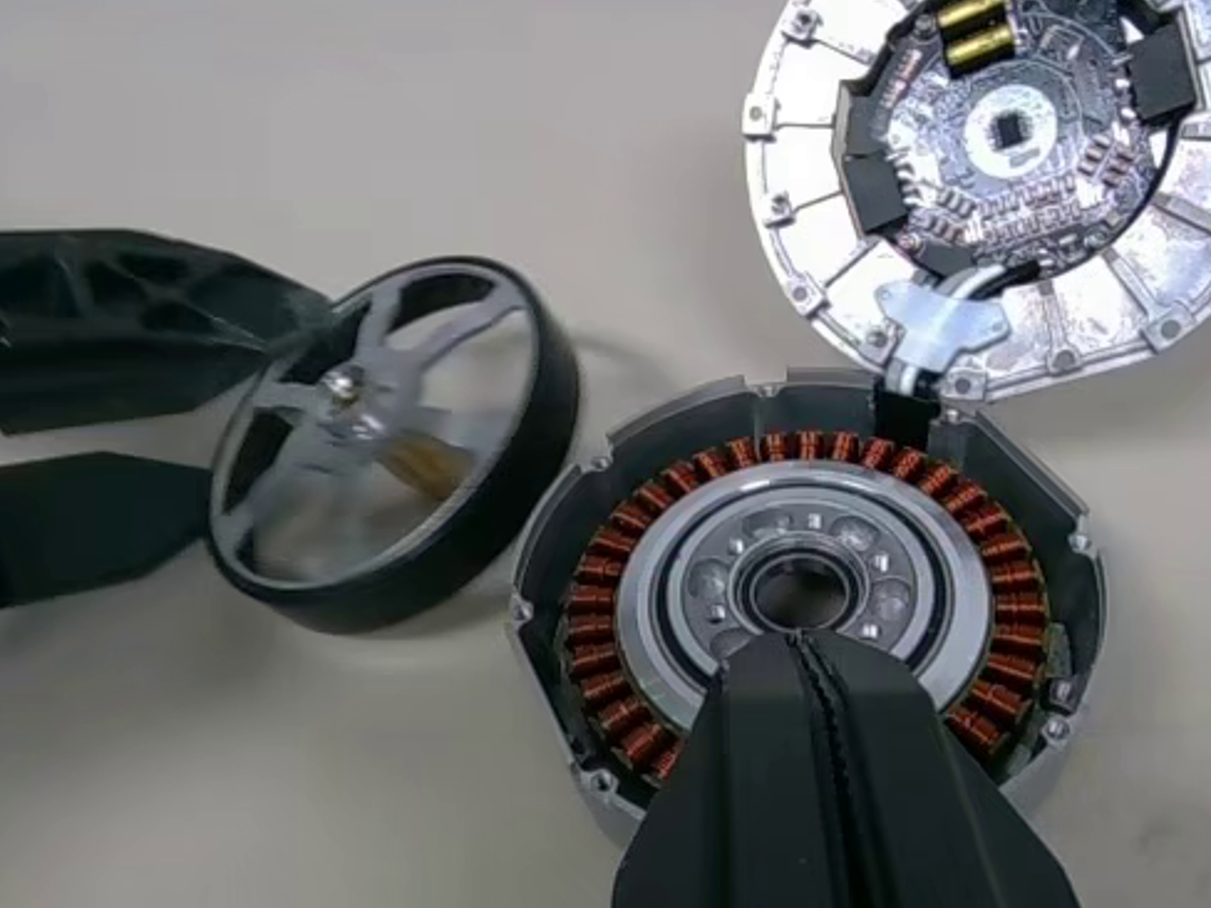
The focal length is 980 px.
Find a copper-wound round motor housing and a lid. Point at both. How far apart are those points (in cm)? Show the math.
Copper-wound round motor housing: pixel (820, 499), depth ≈ 16.5 cm
Lid: pixel (1018, 169), depth ≈ 16.7 cm
Offset in the image plane ≈ 6.6 cm
Depth offset = 16.7 - 16.5 = 0.2 cm
Straight-line distance = √(offset in the image plane² + depth offset²) = √(6.6² + 0.2²) = 6.6 cm
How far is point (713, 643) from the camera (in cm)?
15.2
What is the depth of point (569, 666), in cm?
15.6
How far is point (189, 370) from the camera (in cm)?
14.7
